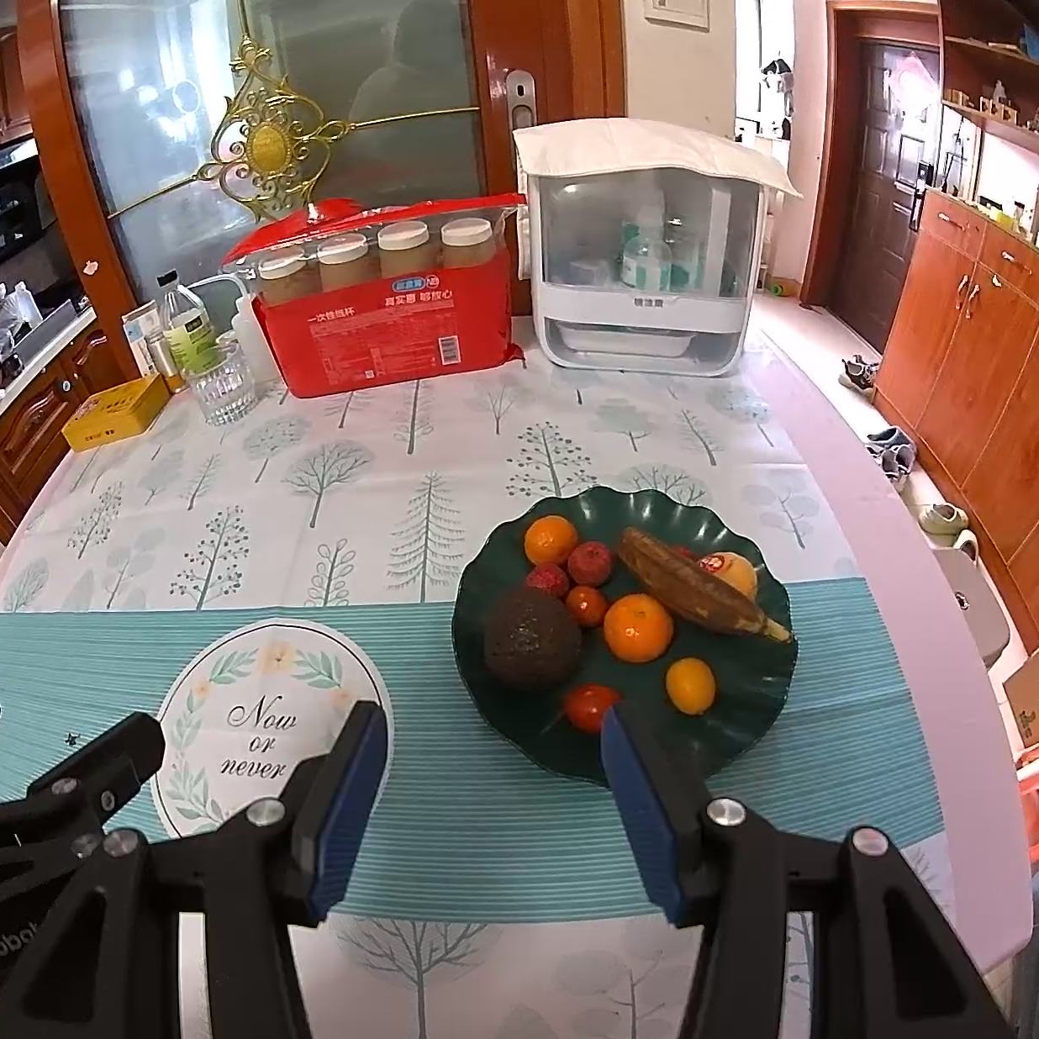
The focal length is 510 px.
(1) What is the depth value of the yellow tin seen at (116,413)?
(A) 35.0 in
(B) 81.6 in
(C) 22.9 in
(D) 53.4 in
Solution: C
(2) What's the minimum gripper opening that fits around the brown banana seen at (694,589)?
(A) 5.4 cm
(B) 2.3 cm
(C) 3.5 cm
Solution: C
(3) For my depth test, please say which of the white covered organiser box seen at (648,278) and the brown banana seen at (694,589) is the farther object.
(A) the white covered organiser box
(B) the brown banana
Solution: A
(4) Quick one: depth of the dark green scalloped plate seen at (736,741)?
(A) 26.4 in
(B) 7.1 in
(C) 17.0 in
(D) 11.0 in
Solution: D
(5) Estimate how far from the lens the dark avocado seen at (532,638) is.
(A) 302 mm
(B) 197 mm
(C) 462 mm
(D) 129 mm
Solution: A
